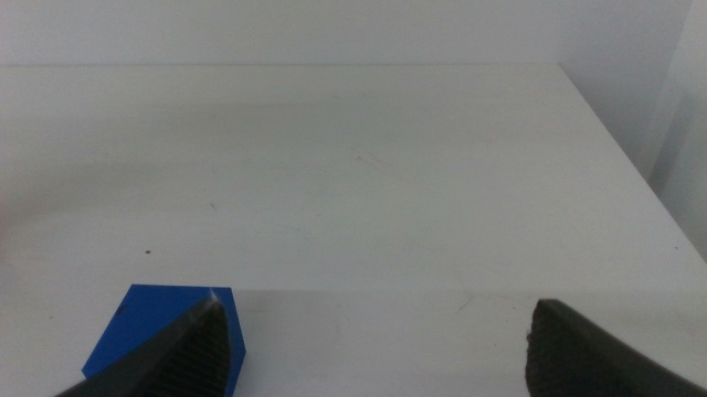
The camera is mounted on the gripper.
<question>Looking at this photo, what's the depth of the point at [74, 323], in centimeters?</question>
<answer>~29.9cm.</answer>
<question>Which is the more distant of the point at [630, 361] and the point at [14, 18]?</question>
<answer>The point at [14, 18].</answer>
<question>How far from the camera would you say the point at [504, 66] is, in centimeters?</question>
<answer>~61.8cm.</answer>
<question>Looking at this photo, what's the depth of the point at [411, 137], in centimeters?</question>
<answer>~47.8cm.</answer>
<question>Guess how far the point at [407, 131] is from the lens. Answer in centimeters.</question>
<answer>~48.7cm.</answer>
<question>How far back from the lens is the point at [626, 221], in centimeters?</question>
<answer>~36.8cm.</answer>
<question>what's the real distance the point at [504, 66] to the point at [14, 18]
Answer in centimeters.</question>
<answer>~59.5cm.</answer>
